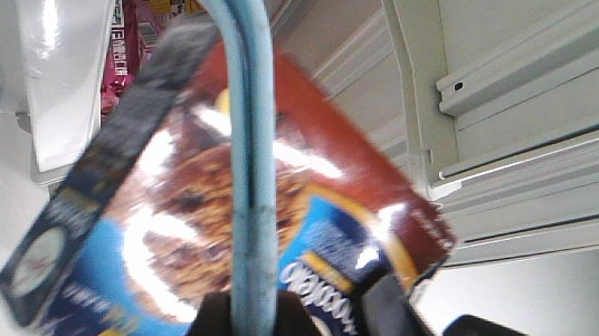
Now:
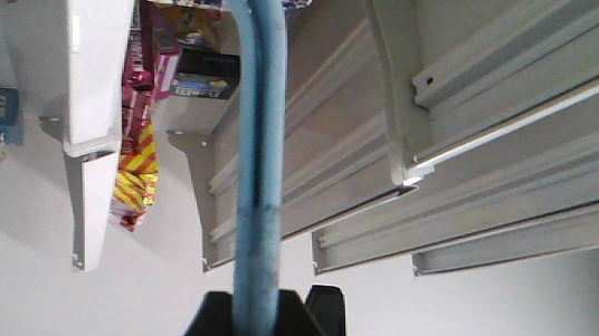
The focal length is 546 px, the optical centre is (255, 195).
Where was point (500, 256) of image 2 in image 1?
[504, 254]
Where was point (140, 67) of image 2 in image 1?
[123, 70]
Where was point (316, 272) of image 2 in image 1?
hidden
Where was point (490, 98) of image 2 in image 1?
[532, 109]
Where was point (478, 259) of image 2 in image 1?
[481, 256]
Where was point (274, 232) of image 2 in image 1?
moved
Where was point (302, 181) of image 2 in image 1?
hidden
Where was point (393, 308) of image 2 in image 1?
hidden
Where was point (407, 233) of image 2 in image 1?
hidden
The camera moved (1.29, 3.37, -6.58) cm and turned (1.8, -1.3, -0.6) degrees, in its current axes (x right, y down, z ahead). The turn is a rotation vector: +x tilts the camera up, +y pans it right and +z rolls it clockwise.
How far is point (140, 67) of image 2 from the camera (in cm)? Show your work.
Same point in image 1: (123, 70)
Lens distortion: small
Without the rotation = (123, 70) rotated by (-1.8, 1.3, 0.6) degrees = (138, 87)
Parallax in y = 87 - 67 = 20 px
Pixels from centre = 87 - 195 = -108 px
Depth = (focal length · move down - pixels from centre · move ahead) / parallax = (546 · 3.37 - (-108) · (-6.58)) / 20 = (1840.02 - 710.64) / 20 = 1129.38 / 20 = 56.5 cm
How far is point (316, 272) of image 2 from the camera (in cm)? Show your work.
Same point in image 1: hidden, so can't triangulate
Depth ≈ 141.8 cm
